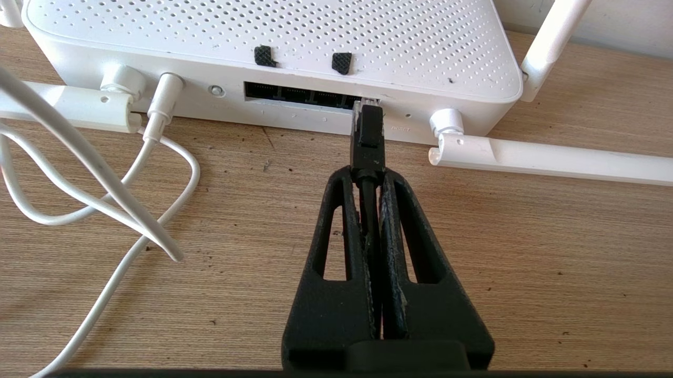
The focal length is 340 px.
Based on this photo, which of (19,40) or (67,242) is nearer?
(67,242)

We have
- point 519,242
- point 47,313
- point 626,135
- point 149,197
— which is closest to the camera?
point 47,313

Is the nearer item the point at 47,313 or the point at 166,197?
the point at 47,313

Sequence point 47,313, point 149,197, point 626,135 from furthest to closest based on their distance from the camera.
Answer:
point 626,135, point 149,197, point 47,313

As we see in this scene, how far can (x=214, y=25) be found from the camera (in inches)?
5.29

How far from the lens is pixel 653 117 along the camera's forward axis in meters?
0.217

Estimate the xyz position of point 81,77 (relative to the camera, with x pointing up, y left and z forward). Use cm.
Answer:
(4.5, 10.0, 13.2)

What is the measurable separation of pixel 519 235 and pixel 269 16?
145 mm

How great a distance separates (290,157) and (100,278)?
82 mm

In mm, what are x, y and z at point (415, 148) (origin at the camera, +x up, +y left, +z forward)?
(22, -37, 164)

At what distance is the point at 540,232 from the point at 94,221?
18.4cm

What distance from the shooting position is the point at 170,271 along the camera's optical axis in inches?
4.68

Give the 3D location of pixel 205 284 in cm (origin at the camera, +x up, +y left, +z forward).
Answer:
(-3.2, 4.6, 11.9)

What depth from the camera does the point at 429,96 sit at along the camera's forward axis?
0.139 meters

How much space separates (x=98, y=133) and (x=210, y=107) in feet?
0.152

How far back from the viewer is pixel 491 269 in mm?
143

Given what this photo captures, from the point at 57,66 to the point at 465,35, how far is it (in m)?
0.171

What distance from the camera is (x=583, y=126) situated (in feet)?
0.649

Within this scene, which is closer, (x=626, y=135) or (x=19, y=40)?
(x=19, y=40)

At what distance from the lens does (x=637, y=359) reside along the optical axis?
0.135m

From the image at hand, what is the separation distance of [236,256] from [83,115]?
7.2cm

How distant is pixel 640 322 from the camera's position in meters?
0.144

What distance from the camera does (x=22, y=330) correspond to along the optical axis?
0.340 ft
